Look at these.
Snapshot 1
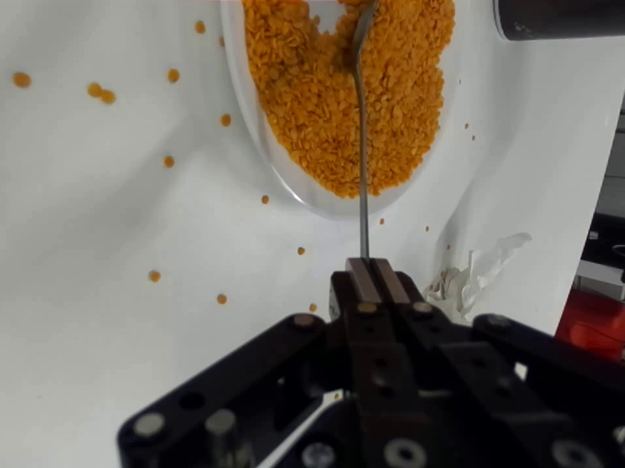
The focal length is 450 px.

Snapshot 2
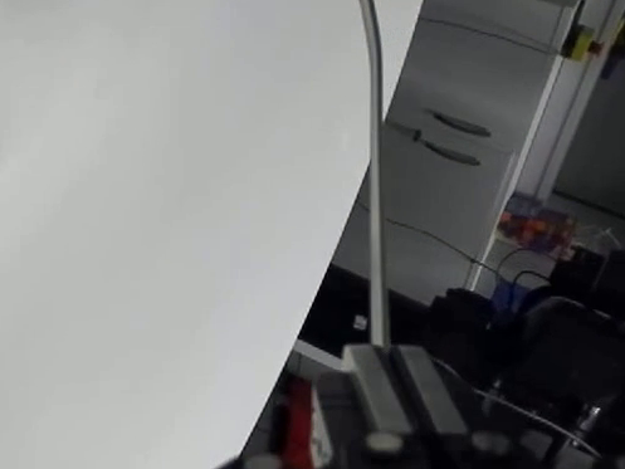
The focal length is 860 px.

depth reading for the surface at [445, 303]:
2.022 metres.
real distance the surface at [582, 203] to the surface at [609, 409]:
1.205 metres.
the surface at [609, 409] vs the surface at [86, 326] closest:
The surface at [86, 326].
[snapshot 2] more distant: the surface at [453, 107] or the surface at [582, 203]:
The surface at [582, 203].
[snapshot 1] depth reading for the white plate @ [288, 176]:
0.189 metres.
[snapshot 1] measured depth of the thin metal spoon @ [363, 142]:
0.206 metres.
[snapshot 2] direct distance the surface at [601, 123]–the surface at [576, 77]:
0.278 metres.
